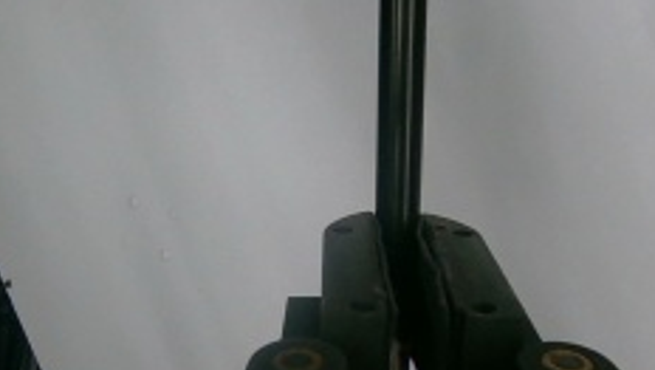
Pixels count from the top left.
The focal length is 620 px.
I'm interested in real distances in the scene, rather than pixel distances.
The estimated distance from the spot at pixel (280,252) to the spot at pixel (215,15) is 4 in.
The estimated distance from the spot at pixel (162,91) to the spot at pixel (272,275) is 3 in.
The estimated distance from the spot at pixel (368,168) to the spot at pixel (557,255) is 3 in.
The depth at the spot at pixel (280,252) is 9 in.
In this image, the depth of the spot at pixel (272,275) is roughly 9 in.
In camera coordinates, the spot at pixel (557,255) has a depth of 9 in.
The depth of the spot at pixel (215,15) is 9 in.
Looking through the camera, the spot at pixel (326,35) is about 9 in away.
